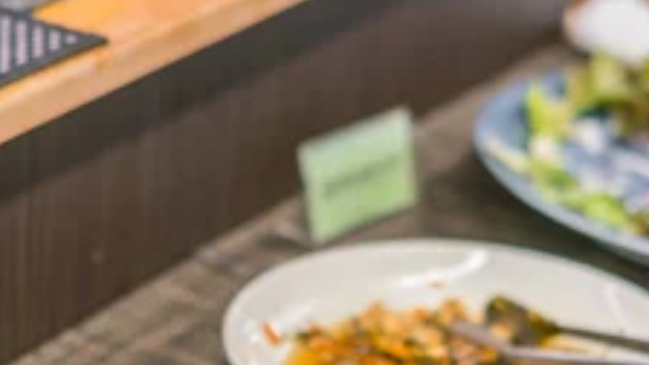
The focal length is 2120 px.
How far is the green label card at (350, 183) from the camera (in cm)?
178.4
